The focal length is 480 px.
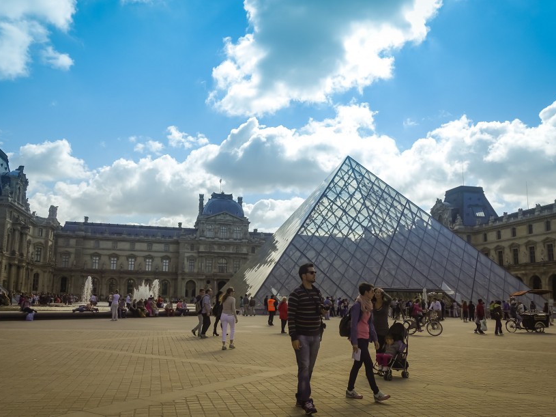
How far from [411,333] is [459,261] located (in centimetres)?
1438

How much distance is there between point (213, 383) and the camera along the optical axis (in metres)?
5.94

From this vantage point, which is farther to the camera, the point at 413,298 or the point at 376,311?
the point at 413,298

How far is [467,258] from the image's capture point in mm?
28428

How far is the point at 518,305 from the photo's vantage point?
19544 mm

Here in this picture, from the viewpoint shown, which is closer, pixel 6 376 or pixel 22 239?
pixel 6 376

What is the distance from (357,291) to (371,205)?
799 centimetres

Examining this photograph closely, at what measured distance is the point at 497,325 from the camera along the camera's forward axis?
50.8 feet

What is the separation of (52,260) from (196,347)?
63.6 metres

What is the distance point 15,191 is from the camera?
5191 cm

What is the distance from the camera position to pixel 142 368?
23.0 ft

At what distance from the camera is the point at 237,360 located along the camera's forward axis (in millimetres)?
8246

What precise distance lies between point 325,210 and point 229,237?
46.2 m

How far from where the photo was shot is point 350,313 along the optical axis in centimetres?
581

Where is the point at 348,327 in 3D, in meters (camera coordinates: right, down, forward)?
(0.86, 1.44, 5.91)

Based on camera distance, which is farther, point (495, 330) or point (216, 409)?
point (495, 330)

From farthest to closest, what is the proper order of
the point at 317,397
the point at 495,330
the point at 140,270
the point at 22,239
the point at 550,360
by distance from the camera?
the point at 140,270, the point at 22,239, the point at 495,330, the point at 550,360, the point at 317,397

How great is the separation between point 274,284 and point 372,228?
26.9 ft

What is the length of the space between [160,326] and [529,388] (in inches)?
512

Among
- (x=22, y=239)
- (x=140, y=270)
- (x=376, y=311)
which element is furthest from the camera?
(x=140, y=270)

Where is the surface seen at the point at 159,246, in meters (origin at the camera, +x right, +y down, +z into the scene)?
(-18.47, 5.95, 74.78)

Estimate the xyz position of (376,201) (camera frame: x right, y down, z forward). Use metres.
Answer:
(6.38, -0.44, 31.77)

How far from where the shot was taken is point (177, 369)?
699 cm
